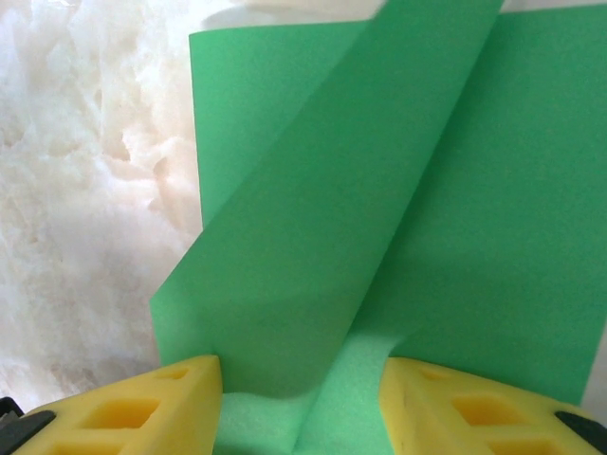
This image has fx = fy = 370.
How much distance lies between the paper located at (455, 190) and pixel (580, 221), point to point, in inches?
0.9 inches
Please determine whether pixel (332, 337) is closer to the camera than pixel (546, 240).
no
Is the paper located at (455, 190) out past 1.9 inches from the camera?
yes
How far away does pixel (311, 207) sit from the point where this was shot, in inches?
3.3 inches
Please report the distance between the lens and pixel (232, 82). In inches, please.
3.7 inches
